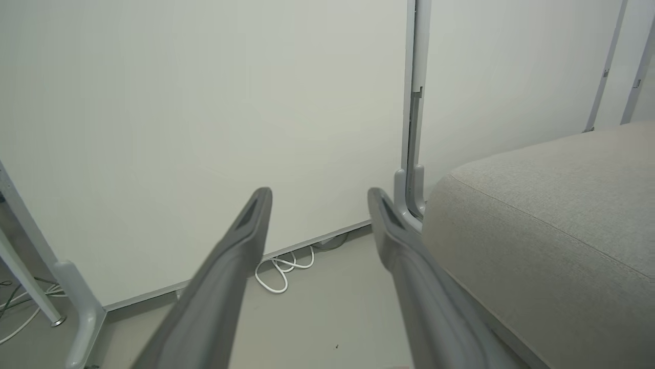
Between the surface at [282, 133] and the surface at [337, 270], which is at greater depth? Of the surface at [282, 133] and the surface at [337, 270], the one sitting further away is the surface at [337, 270].
Looking at this photo, is the surface at [345, 66] farther from the camera than the surface at [282, 263]? No.
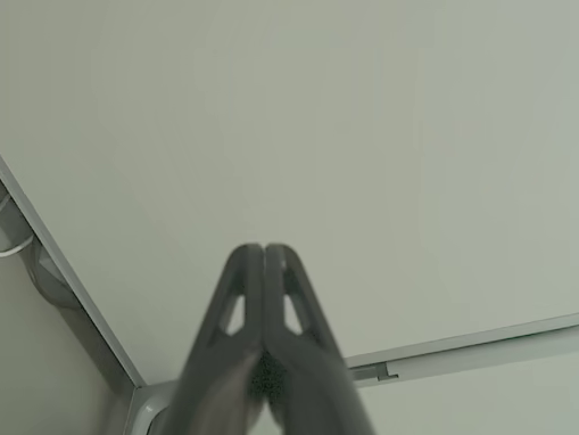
Looking at this photo, is the surface at [391, 336] farther from the camera than the surface at [81, 179]? Yes.
